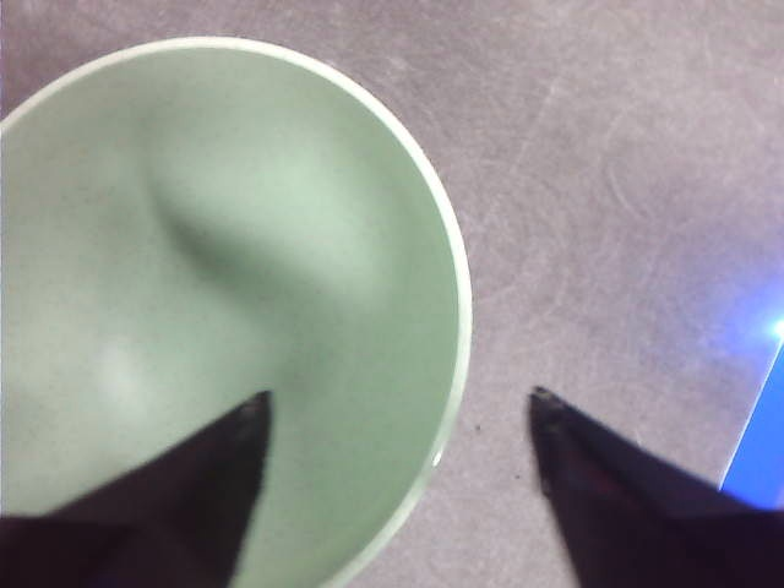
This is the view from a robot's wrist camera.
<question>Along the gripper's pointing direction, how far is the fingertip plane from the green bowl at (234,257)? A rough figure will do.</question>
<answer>10 centimeters</answer>
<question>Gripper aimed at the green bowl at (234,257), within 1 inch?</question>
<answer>nope</answer>
